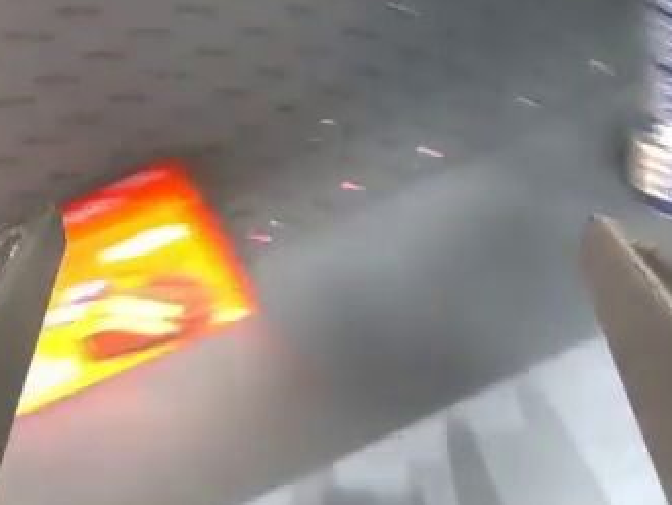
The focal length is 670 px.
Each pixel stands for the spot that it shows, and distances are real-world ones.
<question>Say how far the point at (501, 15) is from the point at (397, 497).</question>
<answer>281 millimeters</answer>
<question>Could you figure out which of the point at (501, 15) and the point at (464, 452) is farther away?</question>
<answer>the point at (501, 15)</answer>
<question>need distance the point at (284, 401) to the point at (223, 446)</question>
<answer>41 millimeters</answer>
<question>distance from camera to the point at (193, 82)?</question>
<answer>363 millimeters</answer>
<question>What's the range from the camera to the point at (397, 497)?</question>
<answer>316 millimeters</answer>
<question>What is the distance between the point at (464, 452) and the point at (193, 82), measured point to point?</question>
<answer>238 millimeters</answer>
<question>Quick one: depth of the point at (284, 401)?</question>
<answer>362 millimeters</answer>
